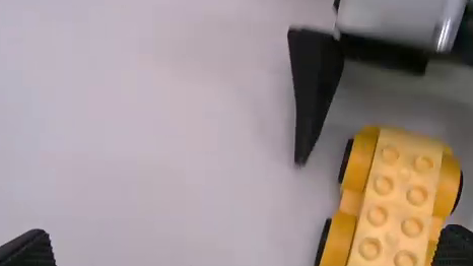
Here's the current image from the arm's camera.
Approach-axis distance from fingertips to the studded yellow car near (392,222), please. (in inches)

2.8

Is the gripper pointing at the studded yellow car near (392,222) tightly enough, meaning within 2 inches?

nope

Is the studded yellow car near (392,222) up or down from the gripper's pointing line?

down

